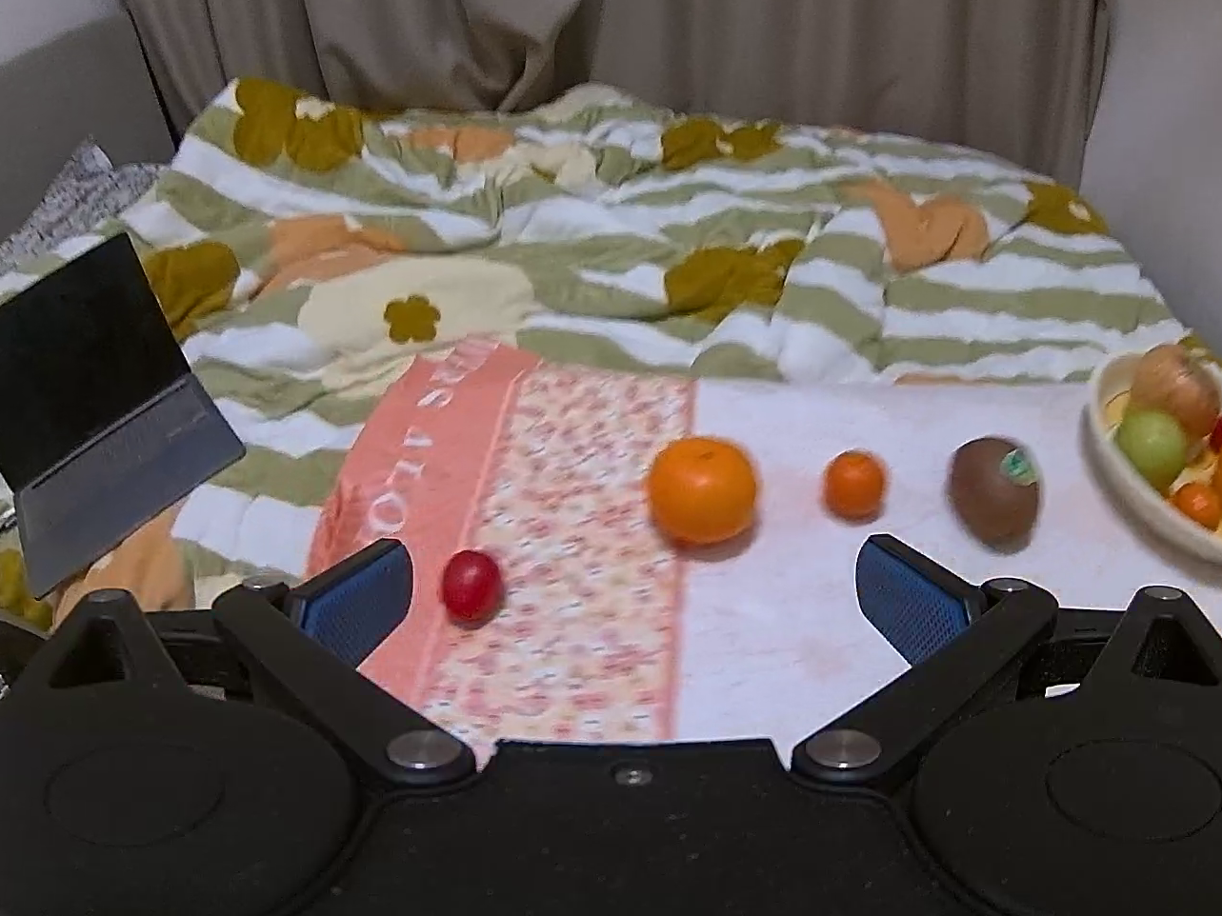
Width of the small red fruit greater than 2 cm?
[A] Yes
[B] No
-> [A]
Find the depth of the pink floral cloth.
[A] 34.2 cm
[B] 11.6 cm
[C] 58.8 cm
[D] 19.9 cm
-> [A]
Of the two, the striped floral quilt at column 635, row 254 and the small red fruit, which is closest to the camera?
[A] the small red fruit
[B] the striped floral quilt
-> [A]
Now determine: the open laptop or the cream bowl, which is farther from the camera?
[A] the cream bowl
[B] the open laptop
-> [B]
